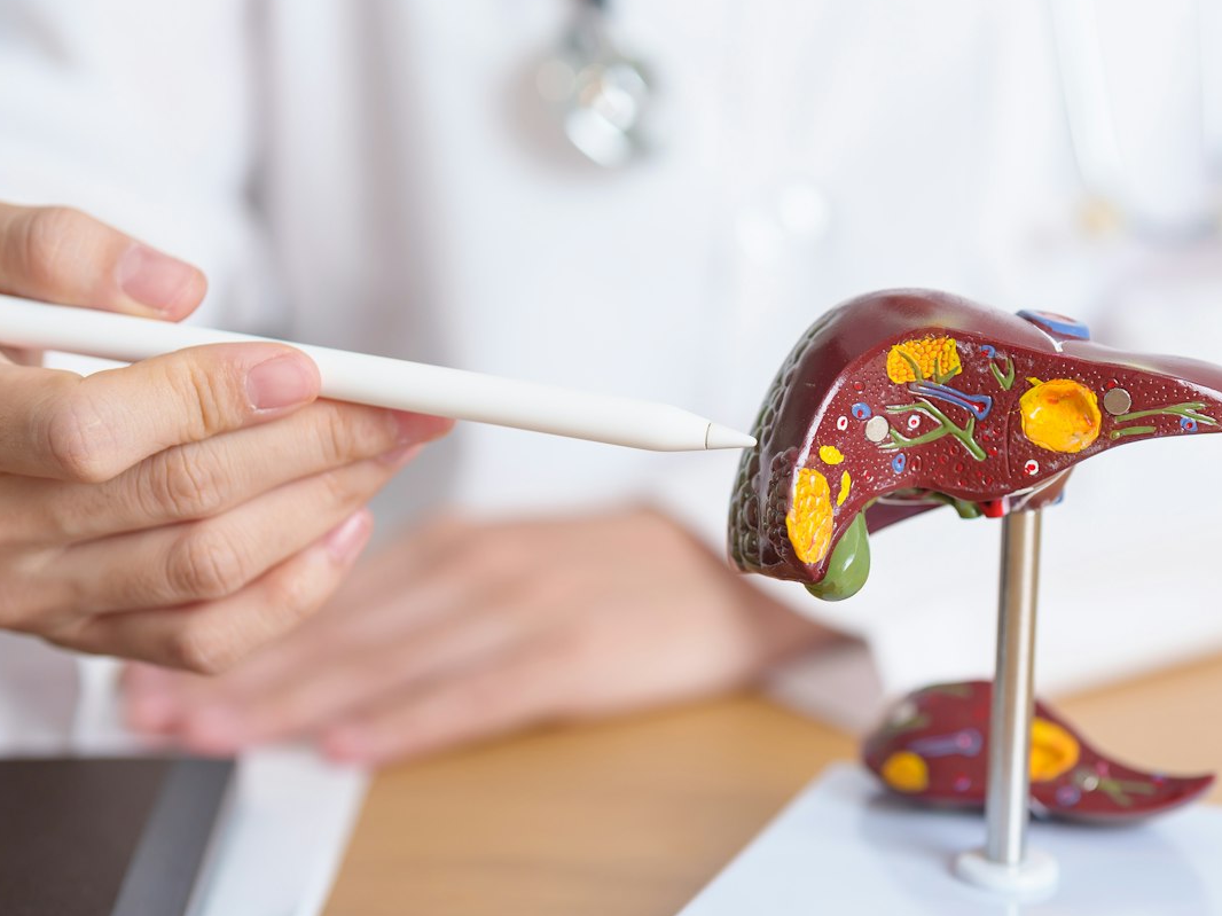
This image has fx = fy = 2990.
Query: Roughly how long would you say the metal support rod is? [cm] Just the number.
Result: 7.3
Query: How wide does the metal support rod measure? [cm] Just the number.
Result: 0.8
